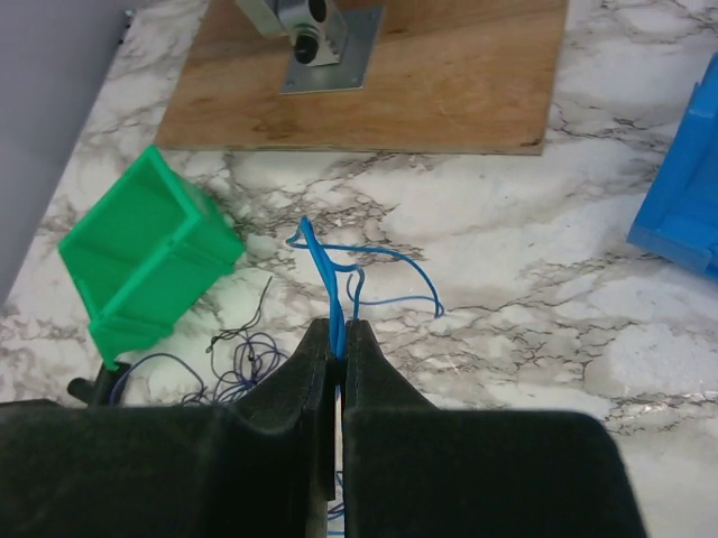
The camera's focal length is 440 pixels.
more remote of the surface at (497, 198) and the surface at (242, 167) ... The surface at (242, 167)
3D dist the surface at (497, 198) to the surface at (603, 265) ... 91 millimetres
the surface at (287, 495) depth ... 56 millimetres
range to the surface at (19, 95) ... 608 millimetres
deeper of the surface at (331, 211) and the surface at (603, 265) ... The surface at (331, 211)
